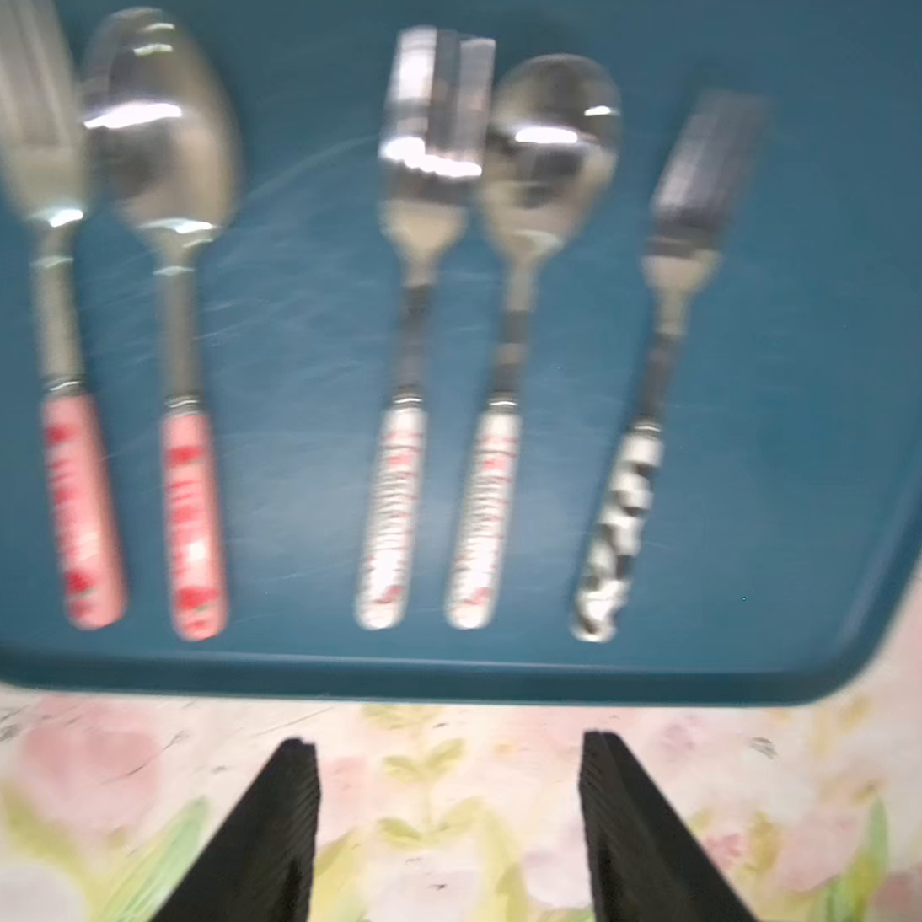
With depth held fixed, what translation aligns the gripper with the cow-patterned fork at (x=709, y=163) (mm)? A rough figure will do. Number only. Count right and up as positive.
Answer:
(+79, +83)
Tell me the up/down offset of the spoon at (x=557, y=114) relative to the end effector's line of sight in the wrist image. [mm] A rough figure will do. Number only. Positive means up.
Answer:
+95
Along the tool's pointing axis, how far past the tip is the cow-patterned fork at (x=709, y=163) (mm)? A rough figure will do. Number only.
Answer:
129
